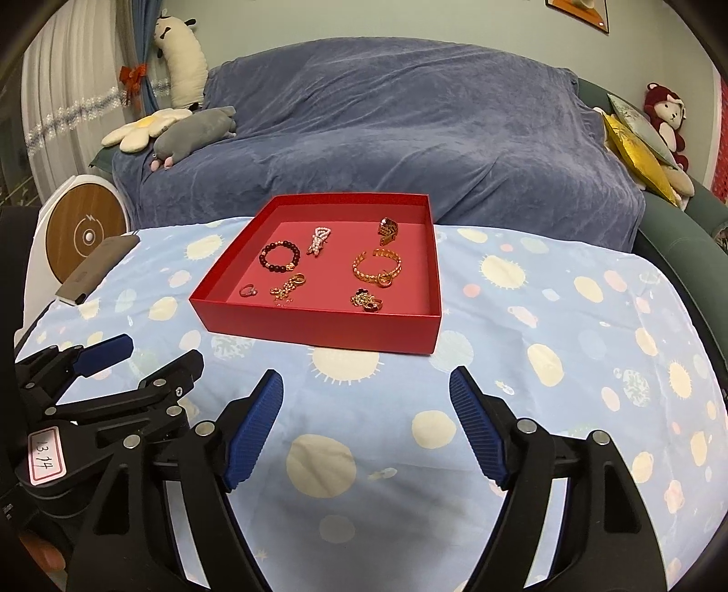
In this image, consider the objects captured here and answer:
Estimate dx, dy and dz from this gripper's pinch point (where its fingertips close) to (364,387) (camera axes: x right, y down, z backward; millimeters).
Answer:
(-1, 40, -95)

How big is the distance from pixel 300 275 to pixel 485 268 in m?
0.23

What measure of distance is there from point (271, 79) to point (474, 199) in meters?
1.19

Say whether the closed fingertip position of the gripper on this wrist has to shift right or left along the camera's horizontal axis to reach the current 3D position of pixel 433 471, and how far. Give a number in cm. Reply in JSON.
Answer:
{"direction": "right", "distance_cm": 4.9}

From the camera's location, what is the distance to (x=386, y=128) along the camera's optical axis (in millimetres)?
924

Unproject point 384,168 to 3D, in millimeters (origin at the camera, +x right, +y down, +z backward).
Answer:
(57, -369, -757)

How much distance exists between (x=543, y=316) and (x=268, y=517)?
0.33 meters

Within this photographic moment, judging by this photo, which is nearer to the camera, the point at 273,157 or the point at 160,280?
the point at 160,280

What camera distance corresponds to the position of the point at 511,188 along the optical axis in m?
0.72

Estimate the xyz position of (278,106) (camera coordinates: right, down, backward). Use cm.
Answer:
(-40.7, -88.9, -105.7)

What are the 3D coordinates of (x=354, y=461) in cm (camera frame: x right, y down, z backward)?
(-0.7, 12.0, -17.8)

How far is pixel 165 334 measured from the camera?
0.873ft

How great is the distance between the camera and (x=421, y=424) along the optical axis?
0.650ft

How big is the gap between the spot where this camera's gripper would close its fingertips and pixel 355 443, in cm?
9.5

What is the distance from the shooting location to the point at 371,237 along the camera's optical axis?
15.23 inches

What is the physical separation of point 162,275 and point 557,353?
1.728ft

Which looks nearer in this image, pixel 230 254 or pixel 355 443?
pixel 355 443

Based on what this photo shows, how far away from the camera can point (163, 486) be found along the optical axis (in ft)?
0.18

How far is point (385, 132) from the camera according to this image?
2.882ft

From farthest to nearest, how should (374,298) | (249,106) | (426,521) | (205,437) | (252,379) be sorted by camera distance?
(249,106) > (374,298) > (252,379) > (426,521) > (205,437)

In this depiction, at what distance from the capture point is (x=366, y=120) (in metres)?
0.97

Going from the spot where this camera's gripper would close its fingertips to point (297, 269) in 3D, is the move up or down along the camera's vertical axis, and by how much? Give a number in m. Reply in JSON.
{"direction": "up", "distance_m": 0.069}

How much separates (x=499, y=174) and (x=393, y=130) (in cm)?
43.1

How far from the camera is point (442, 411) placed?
20.5 cm

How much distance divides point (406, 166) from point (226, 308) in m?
0.69

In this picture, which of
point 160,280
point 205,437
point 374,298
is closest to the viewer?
point 205,437

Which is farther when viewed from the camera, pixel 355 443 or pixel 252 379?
pixel 252 379
